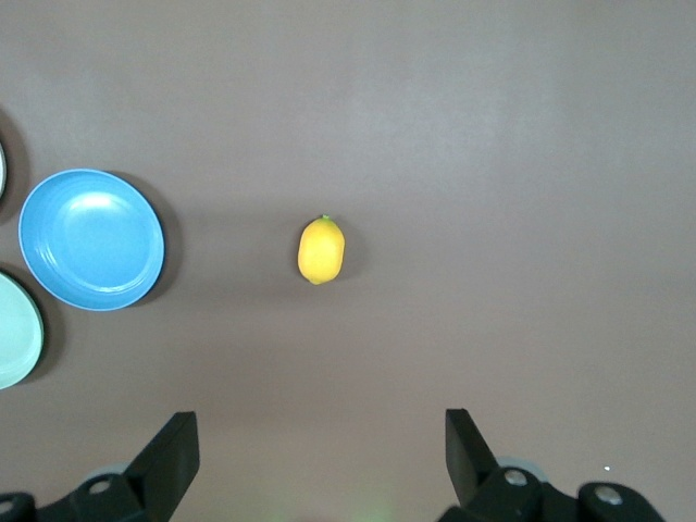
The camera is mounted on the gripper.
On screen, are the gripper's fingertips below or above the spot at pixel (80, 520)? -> The gripper's fingertips appear above the spot at pixel (80, 520) in the photo.
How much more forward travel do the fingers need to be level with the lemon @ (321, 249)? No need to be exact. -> Around 38 centimetres forward.
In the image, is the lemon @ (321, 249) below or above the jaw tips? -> In the image, the lemon @ (321, 249) is above the jaw tips.
